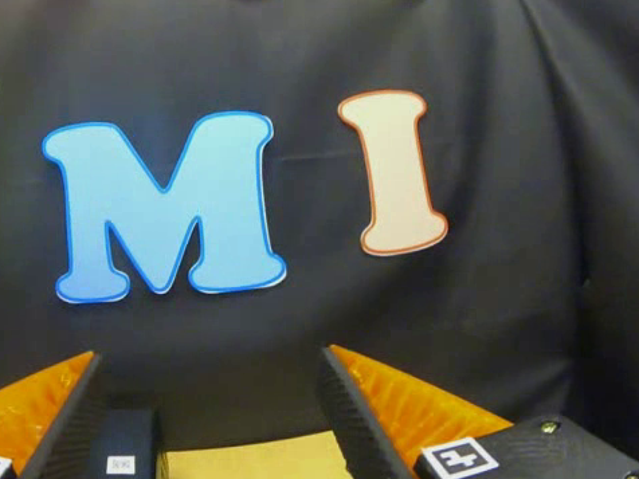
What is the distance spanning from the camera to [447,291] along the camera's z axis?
719 millimetres

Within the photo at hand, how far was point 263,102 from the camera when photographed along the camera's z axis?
0.59m

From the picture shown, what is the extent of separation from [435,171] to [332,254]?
23.4 centimetres

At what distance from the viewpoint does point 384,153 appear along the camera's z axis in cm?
66.2

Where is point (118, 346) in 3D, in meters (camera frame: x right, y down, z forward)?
(-0.274, 0.185, 0.550)

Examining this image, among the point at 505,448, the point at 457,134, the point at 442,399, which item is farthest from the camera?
the point at 457,134

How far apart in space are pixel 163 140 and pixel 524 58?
27.89 inches

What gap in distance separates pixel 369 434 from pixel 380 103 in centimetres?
63.3

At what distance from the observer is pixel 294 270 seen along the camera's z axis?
630 mm

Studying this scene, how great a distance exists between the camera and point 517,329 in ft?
2.51

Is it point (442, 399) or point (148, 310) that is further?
point (148, 310)

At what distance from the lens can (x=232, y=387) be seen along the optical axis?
24.29 inches

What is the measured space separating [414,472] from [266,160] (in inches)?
22.10

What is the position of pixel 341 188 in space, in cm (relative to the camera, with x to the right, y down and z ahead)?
(3.5, -8.5, 64.5)

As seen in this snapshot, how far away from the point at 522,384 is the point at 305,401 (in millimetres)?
469

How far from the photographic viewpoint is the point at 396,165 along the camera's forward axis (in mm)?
670

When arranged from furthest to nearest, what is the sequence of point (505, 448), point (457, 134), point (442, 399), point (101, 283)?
point (457, 134) → point (101, 283) → point (442, 399) → point (505, 448)

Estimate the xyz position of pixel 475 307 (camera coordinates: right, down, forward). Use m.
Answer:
(0.288, 0.144, 0.735)

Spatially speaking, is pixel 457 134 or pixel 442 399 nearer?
pixel 442 399

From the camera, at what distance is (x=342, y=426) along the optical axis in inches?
4.93

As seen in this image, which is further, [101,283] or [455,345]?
[455,345]

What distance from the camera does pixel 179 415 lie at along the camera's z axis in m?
0.59

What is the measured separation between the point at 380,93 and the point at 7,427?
0.68 meters
